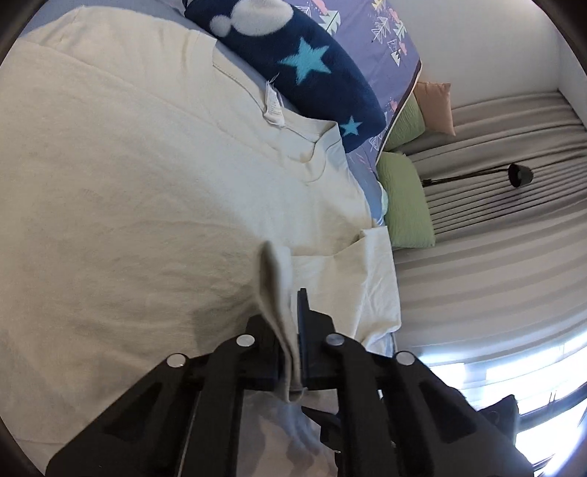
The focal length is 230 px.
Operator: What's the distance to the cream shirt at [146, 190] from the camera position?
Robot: 3.2 inches.
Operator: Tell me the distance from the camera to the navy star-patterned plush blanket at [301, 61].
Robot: 7.4 inches.
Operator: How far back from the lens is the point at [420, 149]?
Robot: 49.9 inches.
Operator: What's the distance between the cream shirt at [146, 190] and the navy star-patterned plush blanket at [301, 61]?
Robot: 8.4 inches.
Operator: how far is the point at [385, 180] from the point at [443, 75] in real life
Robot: 33.6 inches.
